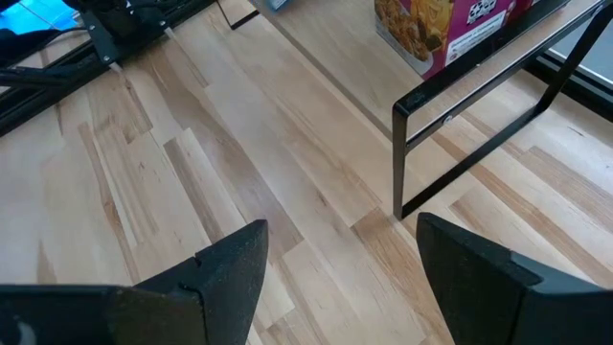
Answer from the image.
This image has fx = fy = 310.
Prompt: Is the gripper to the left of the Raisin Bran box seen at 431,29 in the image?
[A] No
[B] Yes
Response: [B] Yes

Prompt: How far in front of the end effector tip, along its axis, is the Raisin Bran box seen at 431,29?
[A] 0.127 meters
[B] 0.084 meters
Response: [B] 0.084 meters

